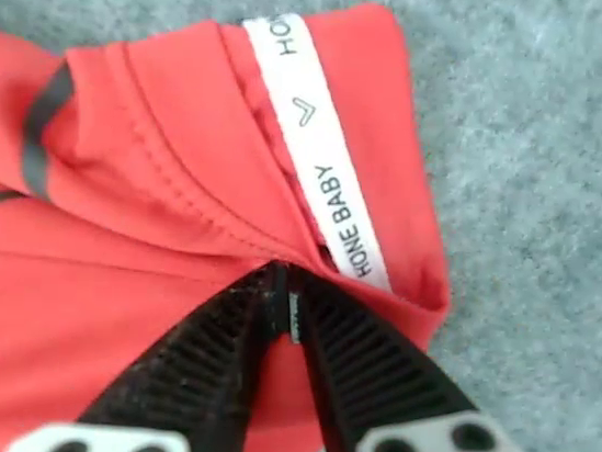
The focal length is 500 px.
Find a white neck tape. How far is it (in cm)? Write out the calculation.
Location: (322, 161)
Edge pixels: (273, 20), (367, 282)
Apparent size = √((367 − 273)² + (282 − 20)²) = 278 px
True size ≈ 6.3 cm
Distance from the camera = focal length × true size / apparent size = 500 × 6.3 / 278 = 11.3 cm
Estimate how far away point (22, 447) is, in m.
0.072
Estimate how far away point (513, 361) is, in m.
0.138
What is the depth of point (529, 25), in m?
0.109
